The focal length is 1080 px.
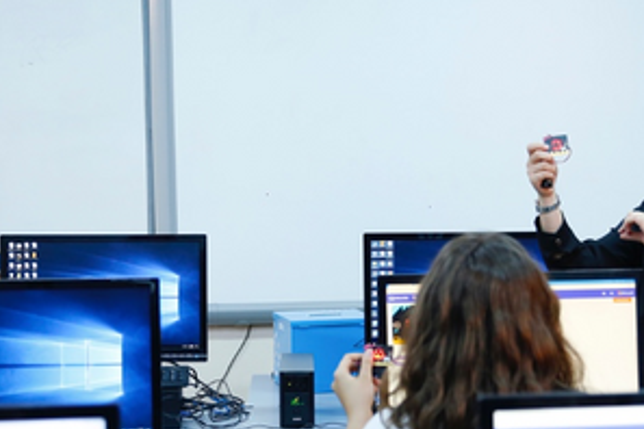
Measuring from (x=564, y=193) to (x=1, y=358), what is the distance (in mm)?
2481

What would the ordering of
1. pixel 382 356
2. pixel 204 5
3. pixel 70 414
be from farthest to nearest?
pixel 204 5 > pixel 382 356 > pixel 70 414

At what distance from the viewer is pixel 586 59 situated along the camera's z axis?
415cm

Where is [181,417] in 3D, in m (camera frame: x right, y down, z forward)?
(-0.41, 0.59, 3.15)

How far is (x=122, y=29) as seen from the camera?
4150 mm

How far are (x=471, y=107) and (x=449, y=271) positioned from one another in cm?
266

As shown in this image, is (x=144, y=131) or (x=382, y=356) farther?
(x=144, y=131)

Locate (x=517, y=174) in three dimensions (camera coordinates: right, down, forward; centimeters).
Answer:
(76, -16, 416)

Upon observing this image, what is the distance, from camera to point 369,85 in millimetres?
4151

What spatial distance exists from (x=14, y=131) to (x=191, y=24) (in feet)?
2.54

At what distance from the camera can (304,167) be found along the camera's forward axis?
13.6 feet

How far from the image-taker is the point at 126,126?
13.7 feet

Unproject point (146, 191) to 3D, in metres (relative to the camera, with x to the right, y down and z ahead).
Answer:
(-0.66, -0.08, 4.16)

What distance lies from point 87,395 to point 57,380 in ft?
0.24

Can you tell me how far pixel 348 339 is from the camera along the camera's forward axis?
10.4 ft

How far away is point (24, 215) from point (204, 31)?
3.18 ft

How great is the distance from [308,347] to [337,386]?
994 millimetres

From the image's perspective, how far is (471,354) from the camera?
1530mm

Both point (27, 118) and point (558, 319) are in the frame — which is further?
point (27, 118)

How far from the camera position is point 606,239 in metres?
2.73

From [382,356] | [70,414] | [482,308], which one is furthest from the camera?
[382,356]

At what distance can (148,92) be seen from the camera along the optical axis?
13.7 feet

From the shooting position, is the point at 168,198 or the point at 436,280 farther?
the point at 168,198
